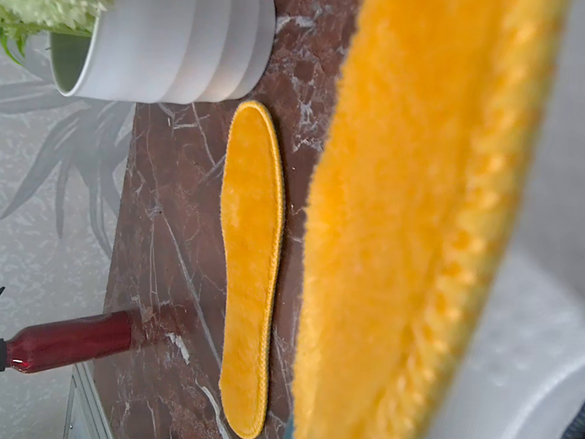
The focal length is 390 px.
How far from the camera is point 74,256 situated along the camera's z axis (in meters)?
0.634

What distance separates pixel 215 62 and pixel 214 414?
0.273 meters

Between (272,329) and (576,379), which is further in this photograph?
(272,329)

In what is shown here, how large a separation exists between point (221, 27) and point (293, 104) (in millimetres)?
62

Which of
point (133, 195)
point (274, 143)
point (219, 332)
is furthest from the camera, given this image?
point (133, 195)

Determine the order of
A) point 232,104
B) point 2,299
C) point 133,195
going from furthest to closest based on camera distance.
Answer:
1. point 2,299
2. point 133,195
3. point 232,104

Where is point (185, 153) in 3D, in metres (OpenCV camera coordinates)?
(-0.101, -0.061, 0.396)

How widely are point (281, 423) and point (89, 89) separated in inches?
9.34

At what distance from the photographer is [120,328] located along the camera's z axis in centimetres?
51.2

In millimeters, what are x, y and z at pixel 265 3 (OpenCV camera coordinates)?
(-17, -139, 273)

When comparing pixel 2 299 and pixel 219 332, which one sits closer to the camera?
pixel 219 332

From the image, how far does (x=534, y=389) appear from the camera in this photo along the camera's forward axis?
4.24 inches

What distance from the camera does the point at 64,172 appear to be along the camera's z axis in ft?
1.876

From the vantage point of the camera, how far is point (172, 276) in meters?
0.422

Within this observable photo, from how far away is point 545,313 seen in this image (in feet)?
0.348

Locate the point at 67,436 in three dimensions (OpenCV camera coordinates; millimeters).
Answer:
(-391, 356, 753)

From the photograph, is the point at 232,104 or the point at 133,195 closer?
the point at 232,104

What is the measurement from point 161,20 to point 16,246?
0.488 m

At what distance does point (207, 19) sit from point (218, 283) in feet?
0.649

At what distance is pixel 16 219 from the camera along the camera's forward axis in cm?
56.8

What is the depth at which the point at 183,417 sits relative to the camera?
40.5 cm

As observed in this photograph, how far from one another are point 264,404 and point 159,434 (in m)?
0.217

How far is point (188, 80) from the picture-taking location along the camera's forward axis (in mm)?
259
